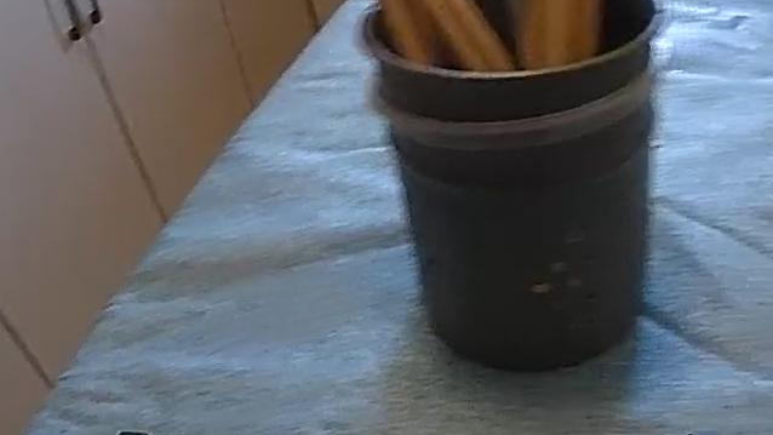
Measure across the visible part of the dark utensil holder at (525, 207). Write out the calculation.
Physical span: about 6.7 cm
Opposite edges: (403, 198), (649, 164)
Span in the image = sqrt((649 - 403)^2 + (198 - 164)^2) = 248 px
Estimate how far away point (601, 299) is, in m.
0.21
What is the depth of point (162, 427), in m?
0.23
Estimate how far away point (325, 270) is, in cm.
27.0
